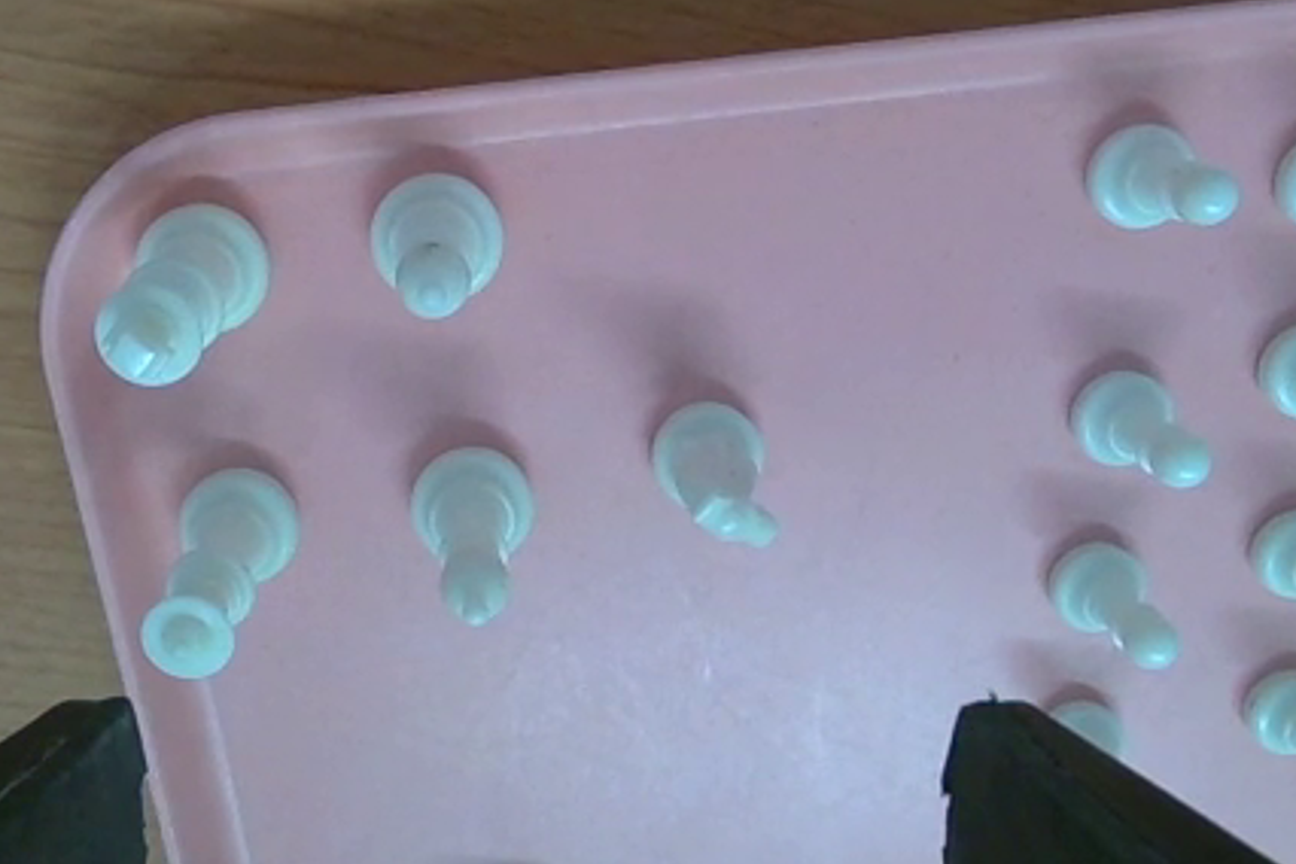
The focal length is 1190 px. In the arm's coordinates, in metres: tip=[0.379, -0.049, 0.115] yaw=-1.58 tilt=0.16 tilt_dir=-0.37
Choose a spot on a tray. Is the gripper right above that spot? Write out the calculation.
Tray: pixel (795, 768)
Where the gripper would land: (513, 389)
Error right in the image ≈ 0.050 m
Error up in the image ≈ -0.074 m
Image right, in the arm's axes = (cos(yaw), sin(yaw)) = (cos(-1.58), sin(-1.58)) = (-0.009, -1.000)
Image up, in the arm's axes = (-sin(yaw), cos(yaw)) = (1.000, -0.009)
Move = error right * image right + error up * image up = 0.050 * (-0.009, -1.000) + (-0.074) * (1.000, -0.009) = (-0.074, -0.049) m
Target = tip + move = (0.379, -0.049) + (-0.074, -0.049) = (0.305, -0.098) m
Length of the move = sqrt((-0.074)^2 + (-0.049)^2) = 0.089 m
Lined up (within 0.02 m)? 0.089 >= 0.02, so no
